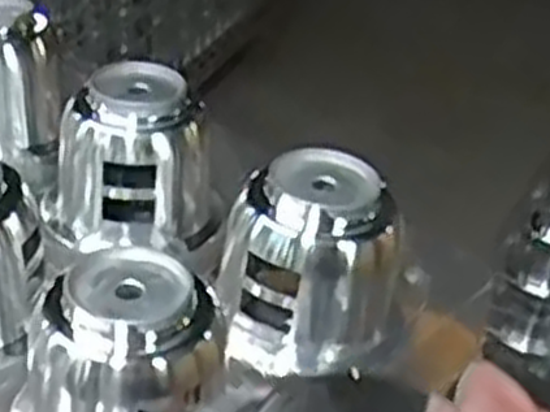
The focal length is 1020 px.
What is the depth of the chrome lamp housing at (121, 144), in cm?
49.1
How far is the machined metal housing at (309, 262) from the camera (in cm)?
42.8
